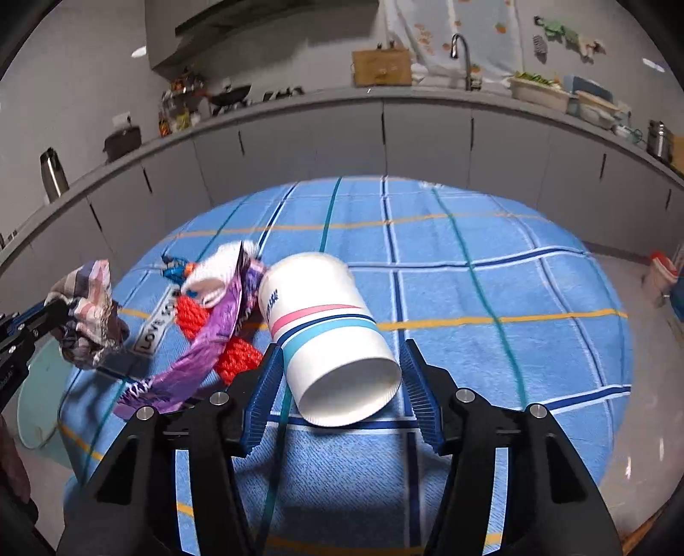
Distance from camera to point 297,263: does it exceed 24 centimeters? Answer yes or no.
No

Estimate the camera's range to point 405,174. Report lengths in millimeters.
1236 millimeters, roughly.

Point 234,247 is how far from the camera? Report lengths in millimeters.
I'd estimate 250 millimeters.

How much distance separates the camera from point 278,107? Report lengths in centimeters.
Estimated at 113.8 centimeters.

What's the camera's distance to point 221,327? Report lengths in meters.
0.158 meters.

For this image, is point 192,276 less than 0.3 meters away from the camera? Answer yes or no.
Yes

